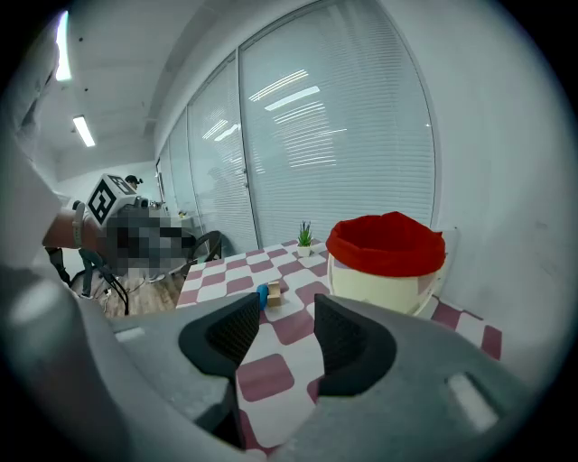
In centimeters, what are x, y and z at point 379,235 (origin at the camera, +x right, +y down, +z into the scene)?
(19.8, 1.2, 25.8)

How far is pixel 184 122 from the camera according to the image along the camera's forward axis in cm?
129.7

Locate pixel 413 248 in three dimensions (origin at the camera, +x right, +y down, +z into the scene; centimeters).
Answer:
(22.0, 3.3, 18.7)

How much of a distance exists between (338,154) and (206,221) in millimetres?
1605

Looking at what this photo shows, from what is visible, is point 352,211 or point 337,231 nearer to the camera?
point 337,231

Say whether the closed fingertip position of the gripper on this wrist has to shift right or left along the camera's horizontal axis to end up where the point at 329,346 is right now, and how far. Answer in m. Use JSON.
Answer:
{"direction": "right", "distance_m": 0.036}

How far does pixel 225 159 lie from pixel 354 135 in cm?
99.3

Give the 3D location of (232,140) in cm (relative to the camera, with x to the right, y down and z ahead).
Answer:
(-43.0, -70.6, 92.3)

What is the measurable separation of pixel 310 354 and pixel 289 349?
0.038 metres

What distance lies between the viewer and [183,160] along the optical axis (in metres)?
1.523

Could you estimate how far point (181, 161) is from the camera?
1566 millimetres

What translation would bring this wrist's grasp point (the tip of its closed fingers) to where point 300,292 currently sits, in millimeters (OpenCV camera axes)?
(43, 118, 240)

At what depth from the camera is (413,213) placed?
1.611 feet

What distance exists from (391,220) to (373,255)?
6.36 inches

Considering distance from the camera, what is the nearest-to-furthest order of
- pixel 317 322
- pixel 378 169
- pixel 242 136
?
pixel 317 322 → pixel 378 169 → pixel 242 136

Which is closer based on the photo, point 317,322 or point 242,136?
point 317,322

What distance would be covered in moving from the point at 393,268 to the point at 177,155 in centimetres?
264.2

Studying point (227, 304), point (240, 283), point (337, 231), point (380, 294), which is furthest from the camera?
point (240, 283)

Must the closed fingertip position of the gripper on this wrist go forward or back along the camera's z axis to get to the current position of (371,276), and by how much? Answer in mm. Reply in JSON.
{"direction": "forward", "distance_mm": 34}

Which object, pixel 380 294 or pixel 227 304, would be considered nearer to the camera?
pixel 227 304

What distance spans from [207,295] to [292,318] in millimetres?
260

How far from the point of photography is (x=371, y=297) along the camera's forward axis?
0.147 meters

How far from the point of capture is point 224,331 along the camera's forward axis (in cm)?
5.6

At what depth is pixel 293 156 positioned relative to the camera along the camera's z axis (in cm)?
73.9

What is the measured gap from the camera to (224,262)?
1.773 feet

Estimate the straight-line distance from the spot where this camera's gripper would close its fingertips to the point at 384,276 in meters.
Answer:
0.119

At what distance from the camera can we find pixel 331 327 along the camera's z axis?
7.3cm
